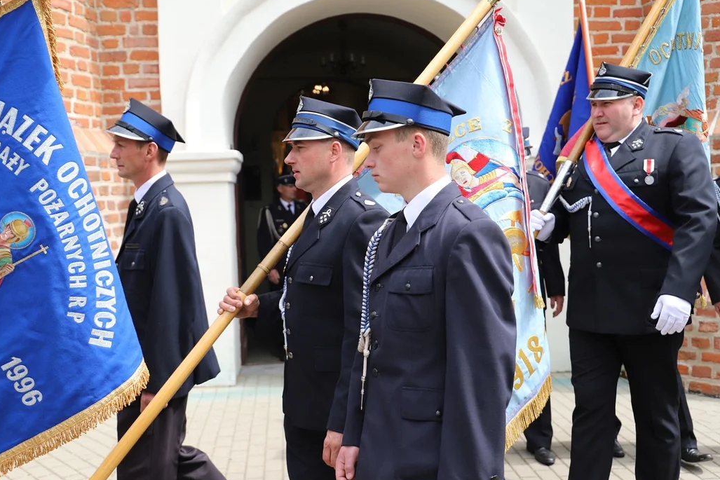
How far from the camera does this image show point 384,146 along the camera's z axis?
7.63ft

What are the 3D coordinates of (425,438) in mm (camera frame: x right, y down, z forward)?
(183, 551, 2119)

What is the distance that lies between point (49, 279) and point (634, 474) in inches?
127

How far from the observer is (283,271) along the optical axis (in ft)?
10.4

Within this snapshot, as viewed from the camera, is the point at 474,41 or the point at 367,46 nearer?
the point at 474,41

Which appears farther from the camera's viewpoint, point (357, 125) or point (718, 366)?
point (718, 366)

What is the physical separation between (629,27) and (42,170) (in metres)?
5.81

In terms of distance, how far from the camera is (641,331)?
3.52 meters

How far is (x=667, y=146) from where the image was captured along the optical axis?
3.63 m

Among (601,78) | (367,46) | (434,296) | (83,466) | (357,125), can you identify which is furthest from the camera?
(367,46)

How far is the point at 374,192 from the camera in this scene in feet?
12.1

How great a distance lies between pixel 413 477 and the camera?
2.12 metres

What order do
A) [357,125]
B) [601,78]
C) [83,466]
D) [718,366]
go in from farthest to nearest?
[718,366]
[83,466]
[601,78]
[357,125]

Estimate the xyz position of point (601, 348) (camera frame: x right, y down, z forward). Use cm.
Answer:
(117, 53, 370)

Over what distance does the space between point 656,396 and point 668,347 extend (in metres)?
0.23

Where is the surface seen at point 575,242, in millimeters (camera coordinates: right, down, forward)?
(1099, 11, 3890)

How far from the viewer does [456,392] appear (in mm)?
2062

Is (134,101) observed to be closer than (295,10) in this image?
Yes

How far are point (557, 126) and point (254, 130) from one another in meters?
8.26

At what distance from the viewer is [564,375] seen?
683 centimetres

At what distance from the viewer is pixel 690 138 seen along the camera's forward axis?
3.61 m

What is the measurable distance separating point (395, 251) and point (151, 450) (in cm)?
170

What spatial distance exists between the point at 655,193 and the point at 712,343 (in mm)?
3266
